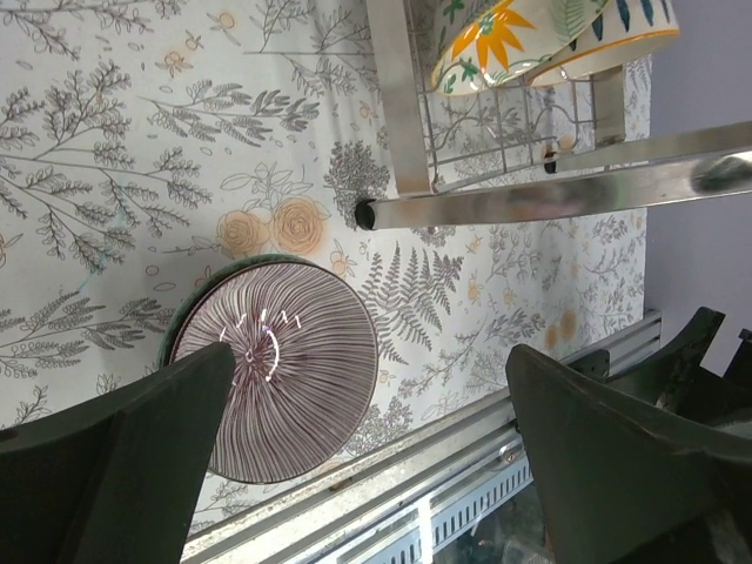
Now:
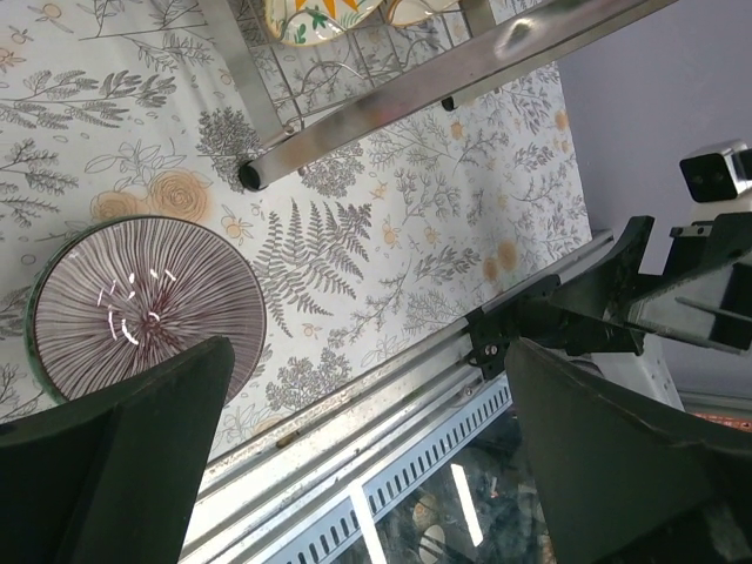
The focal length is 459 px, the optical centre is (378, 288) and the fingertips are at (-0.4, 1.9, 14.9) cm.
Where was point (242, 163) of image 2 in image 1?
[361, 200]
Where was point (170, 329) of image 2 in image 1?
[271, 366]
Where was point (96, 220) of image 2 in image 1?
[221, 240]
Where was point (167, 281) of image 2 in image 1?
[279, 319]
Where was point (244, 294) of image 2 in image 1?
[358, 349]
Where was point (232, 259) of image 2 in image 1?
[357, 313]
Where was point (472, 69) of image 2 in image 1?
[665, 193]
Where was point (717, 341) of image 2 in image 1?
out of view
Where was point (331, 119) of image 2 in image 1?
[474, 196]
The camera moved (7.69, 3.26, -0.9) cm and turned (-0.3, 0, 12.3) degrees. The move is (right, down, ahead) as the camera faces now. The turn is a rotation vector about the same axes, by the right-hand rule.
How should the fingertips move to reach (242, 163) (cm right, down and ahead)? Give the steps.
Match in image 1: (361, 200)
Lens distortion: small
Without the rotation = (361, 200) rotated by (0.3, 0, -12.3) degrees = (342, 203)
Shift in x = 342 − 242 = 100 px
Pixels from centre = 342 − 378 = -36 px
Depth = (focal length × move right − pixels from centre × move ahead) ÷ shift = (459 × 7.69 − (-36) × (-0.9)) ÷ 100 = (3529.71 − 32.4) ÷ 100 = 3497.31 ÷ 100 = 35.0 cm
Right of the camera = (x − centre x) × depth ÷ focal length = (242 − 378) × 35.0 ÷ 459 = -10.4 cm
Down from the camera = (y − centre y) × depth ÷ focal length = (163 − 288) × 35.0 ÷ 459 = -9.5 cm
Offset = (right, down, depth) − fingertips = (-10.4, -9.5, 35.0) − (-0.4, 1.9, 14.9) = (-10.0, -11.4, 20.1) cm
Would the fingertips close on that exact spot? no
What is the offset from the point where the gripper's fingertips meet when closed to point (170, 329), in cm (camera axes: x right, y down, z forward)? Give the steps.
Match in image 1: (271, 366)
Lens distortion: small
Without the rotation = (271, 366) rotated by (0.3, 0, -12.3) degrees = (290, 385)
Shift in x = 290 − 170 = 120 px
Pixels from centre = 290 − 378 = -88 px
Depth = (focal length × move right − pixels from centre × move ahead) ÷ shift = (459 × 7.69 − (-88) × (-0.9)) ÷ 120 = (3529.71 − 79.2) ÷ 120 = 3450.51 ÷ 120 = 28.8 cm
Right of the camera = (x − centre x) × depth ÷ focal length = (170 − 378) × 28.8 ÷ 459 = -13.1 cm
Down from the camera = (y − centre y) × depth ÷ focal length = (329 − 288) × 28.8 ÷ 459 = 2.6 cm
Offset = (right, down, depth) − fingertips = (-13.1, 2.6, 28.8) − (-0.4, 1.9, 14.9) = (-12.7, 0.7, 13.9) cm
Would the fingertips close on that exact spot? no
